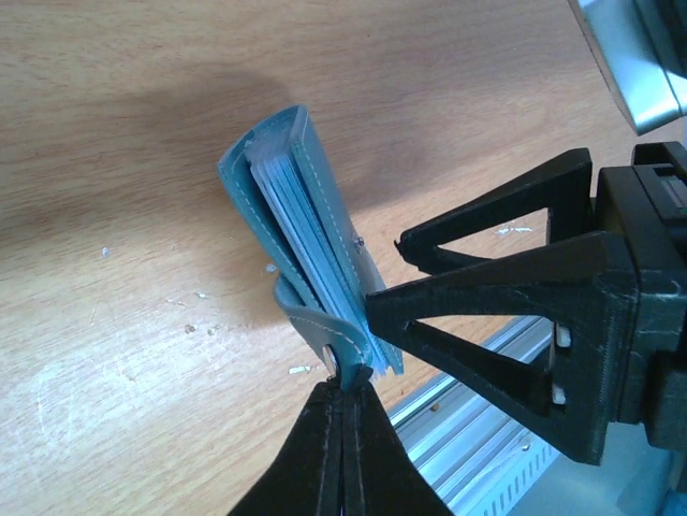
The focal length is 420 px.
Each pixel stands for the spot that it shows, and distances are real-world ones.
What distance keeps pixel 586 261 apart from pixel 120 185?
0.151 m

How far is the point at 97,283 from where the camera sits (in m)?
0.152

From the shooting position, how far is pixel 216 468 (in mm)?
191

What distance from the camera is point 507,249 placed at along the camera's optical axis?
30.9 centimetres

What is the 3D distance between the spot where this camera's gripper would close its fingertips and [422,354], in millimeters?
56

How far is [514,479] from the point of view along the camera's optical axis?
0.352 metres

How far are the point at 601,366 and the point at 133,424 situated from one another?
16.5cm

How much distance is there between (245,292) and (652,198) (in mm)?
152

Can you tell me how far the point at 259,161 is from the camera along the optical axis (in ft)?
0.402

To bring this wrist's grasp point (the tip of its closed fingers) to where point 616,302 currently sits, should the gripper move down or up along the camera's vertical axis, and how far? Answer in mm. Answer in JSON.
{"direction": "up", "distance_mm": 23}

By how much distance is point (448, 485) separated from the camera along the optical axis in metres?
0.299

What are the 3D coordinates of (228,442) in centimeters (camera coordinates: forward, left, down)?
(19.3, 5.2, 8.6)

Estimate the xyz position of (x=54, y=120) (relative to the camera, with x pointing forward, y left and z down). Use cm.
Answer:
(13.8, 9.5, -4.4)

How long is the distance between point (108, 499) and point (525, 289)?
174 mm

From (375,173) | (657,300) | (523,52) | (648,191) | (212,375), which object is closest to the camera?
(657,300)

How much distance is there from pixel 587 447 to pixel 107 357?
16.3cm

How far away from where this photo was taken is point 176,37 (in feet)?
0.512

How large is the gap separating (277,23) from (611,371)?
0.576 ft

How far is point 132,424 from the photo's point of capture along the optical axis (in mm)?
166

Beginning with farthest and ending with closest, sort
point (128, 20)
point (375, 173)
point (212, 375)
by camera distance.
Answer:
point (375, 173) → point (212, 375) → point (128, 20)

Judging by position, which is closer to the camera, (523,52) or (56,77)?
(56,77)

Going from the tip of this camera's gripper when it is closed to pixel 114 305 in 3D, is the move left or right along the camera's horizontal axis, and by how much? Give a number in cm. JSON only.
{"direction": "left", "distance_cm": 8.5}

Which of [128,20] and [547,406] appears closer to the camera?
[547,406]

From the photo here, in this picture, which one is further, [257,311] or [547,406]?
[257,311]

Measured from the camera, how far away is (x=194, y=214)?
170 millimetres

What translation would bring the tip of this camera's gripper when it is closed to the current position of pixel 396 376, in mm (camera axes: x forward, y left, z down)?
(161, -34, 40)

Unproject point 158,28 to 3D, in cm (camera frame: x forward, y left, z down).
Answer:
(15.2, 6.7, -8.3)
